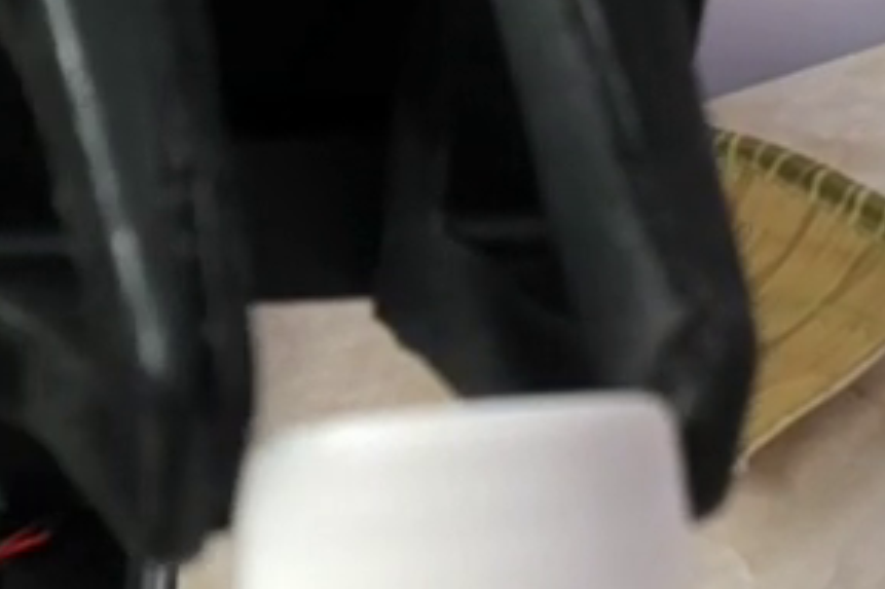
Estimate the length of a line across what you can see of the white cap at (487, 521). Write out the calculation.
Real size ≈ 2.5 cm
Edges: (239, 548), (687, 500)
Size in the image = sqrt((687 - 239)^2 + (548 - 500)^2) = 451 px
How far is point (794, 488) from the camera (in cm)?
50.8
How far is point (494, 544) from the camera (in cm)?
7.7
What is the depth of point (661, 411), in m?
0.086
